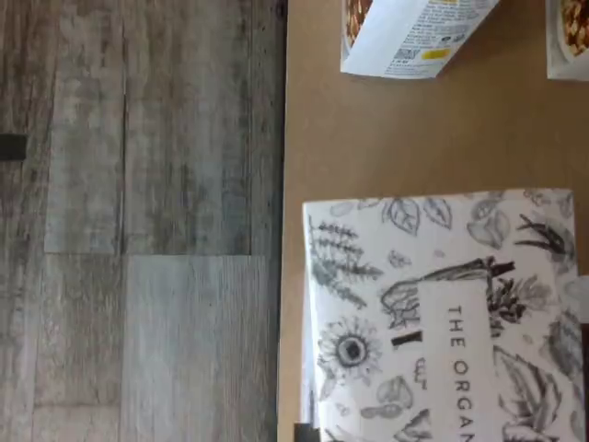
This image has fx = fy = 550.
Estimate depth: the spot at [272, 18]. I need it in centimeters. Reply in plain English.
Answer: In this image, the depth of the spot at [272, 18] is roughly 40.8 cm.
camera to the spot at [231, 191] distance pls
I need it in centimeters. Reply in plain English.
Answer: The distance from the camera to the spot at [231, 191] is 38.7 cm.
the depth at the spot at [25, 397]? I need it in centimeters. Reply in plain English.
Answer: The distance from the camera to the spot at [25, 397] is 35.3 cm.
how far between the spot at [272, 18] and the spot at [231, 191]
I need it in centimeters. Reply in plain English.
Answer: Taking depth into account, the spot at [272, 18] and the spot at [231, 191] are 13.2 cm apart.
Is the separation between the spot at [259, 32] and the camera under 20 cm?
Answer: Nope.
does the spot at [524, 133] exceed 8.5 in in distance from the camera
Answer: Yep.
